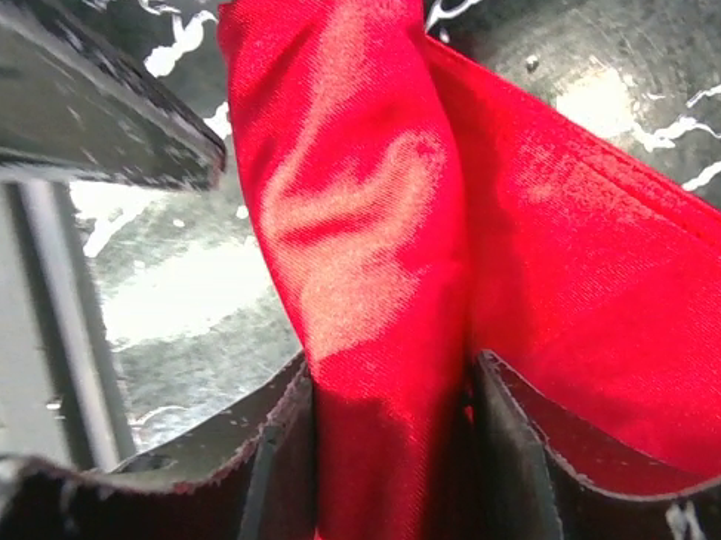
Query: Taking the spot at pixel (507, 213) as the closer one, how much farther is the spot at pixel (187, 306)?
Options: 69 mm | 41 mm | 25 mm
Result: 69 mm
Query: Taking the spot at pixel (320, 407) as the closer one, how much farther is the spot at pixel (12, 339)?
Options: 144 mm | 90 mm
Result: 144 mm
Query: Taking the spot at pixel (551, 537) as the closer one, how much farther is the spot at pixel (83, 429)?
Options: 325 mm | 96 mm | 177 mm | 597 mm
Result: 177 mm
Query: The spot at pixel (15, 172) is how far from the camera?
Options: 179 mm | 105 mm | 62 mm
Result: 105 mm
